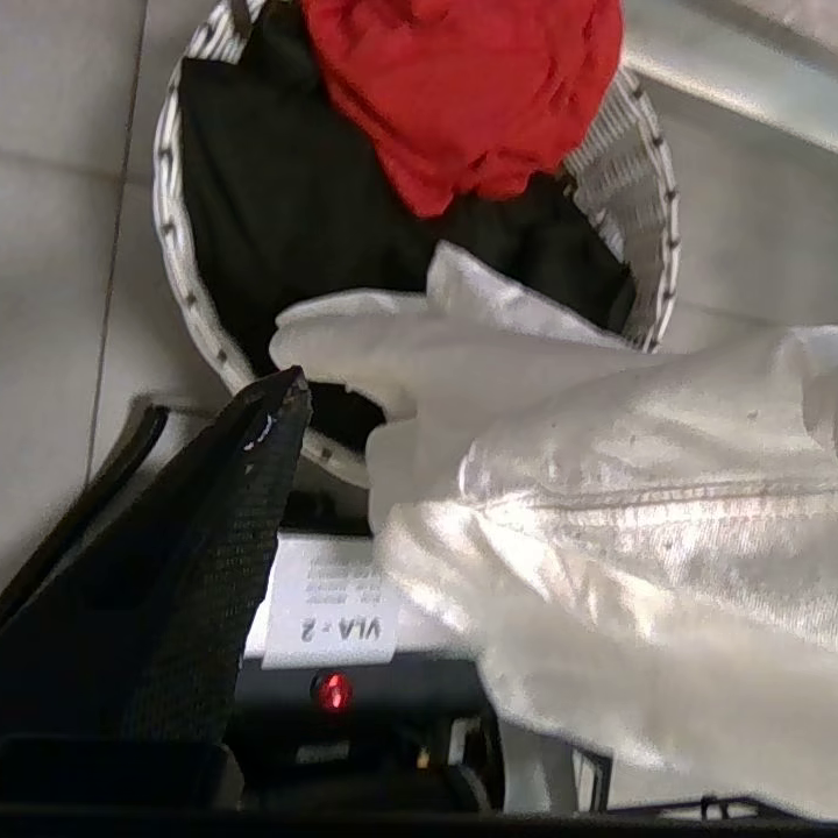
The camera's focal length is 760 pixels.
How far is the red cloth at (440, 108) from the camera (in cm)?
50.8
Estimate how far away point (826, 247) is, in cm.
118.9
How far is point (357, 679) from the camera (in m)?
0.538
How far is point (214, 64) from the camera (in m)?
0.442
